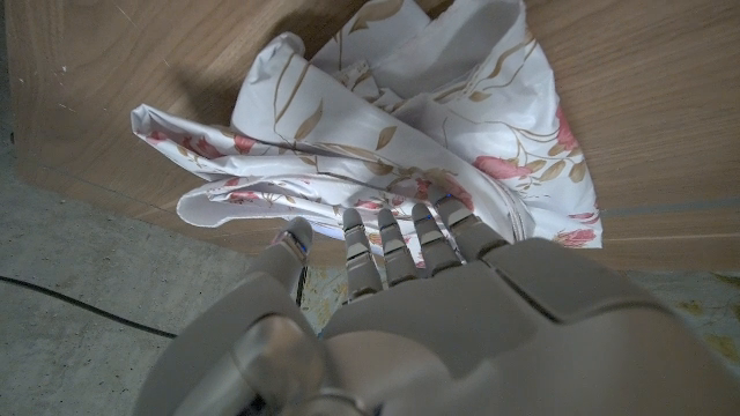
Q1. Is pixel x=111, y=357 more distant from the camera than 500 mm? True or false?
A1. True

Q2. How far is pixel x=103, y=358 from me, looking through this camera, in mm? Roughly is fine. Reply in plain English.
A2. Close to 739 mm.

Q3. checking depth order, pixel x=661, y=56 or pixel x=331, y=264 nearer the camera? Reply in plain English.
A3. Pretty sure it's pixel x=661, y=56.

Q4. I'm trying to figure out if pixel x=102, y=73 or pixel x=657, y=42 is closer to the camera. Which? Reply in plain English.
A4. Closer: pixel x=657, y=42

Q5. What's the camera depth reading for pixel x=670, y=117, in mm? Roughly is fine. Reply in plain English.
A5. I'd say 184 mm.

